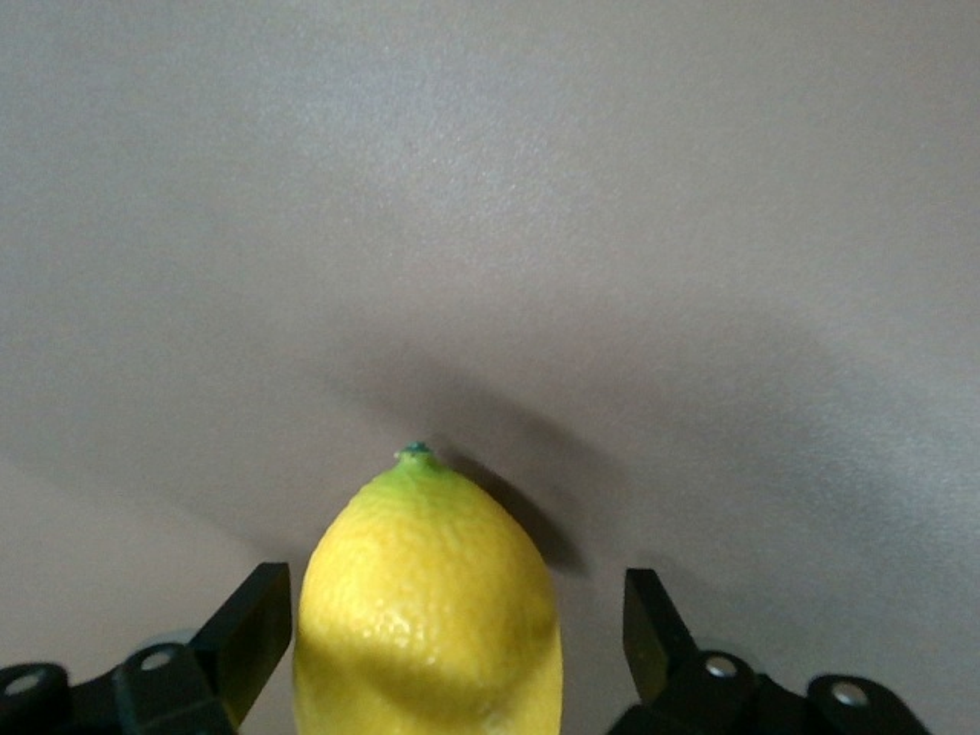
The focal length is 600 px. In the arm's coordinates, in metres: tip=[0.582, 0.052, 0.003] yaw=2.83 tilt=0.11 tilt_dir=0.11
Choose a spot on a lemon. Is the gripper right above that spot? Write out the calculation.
Lemon: pixel (431, 614)
Where the gripper would land: (457, 598)
Error right in the picture ~ 0.001 m
Error up in the picture ~ 0.019 m (measured parallel to the ground, though from here the point appears below the landing spot)
Picture right, in the arm's axes = (cos(yaw), sin(yaw)) = (cos(2.83), sin(2.83)) = (-0.952, 0.307)
Picture up, in the arm's axes = (-sin(yaw), cos(yaw)) = (-0.307, -0.952)
Move = error right * picture right + error up * picture up = 0.001 * (-0.952, 0.307) + 0.019 * (-0.307, -0.952) = (-0.007, -0.018) m
Goal = tip + move = (0.582, 0.052) + (-0.007, -0.018) = (0.575, 0.034) m
Length of the move = sqrt((-0.007)**2 + (-0.018)**2) = 0.019 m
Lined up (within 0.02 m)? 0.019 < 0.02, so yes
